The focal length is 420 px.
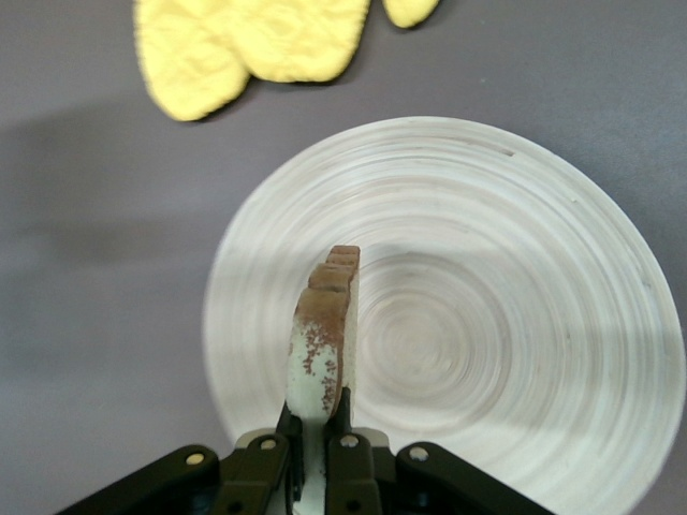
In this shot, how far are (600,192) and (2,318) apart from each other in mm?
556

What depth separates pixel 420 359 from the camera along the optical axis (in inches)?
11.72

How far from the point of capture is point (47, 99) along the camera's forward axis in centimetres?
38.6

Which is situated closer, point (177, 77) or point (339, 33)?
point (339, 33)

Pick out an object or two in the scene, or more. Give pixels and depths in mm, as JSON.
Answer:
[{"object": "plate", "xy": [516, 322], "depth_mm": 271}]

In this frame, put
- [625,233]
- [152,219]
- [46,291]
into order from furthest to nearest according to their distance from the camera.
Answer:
[46,291] > [152,219] > [625,233]

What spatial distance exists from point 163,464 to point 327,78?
26.4 centimetres

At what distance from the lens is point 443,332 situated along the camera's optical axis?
29.1 centimetres

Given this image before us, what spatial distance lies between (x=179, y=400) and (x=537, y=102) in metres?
0.373

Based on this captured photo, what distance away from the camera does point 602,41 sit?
25.3 cm

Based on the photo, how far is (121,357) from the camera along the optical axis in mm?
389

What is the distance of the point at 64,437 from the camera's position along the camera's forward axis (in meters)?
0.418

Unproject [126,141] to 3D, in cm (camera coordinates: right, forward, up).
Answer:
(-19.4, 36.4, 10.4)

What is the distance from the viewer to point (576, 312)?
256 millimetres

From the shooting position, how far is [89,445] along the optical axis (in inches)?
16.11

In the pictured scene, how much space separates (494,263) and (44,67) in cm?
43.4

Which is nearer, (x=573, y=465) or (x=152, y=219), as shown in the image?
(x=573, y=465)

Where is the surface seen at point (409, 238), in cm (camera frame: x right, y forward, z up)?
(4.5, 29.3, 1.4)
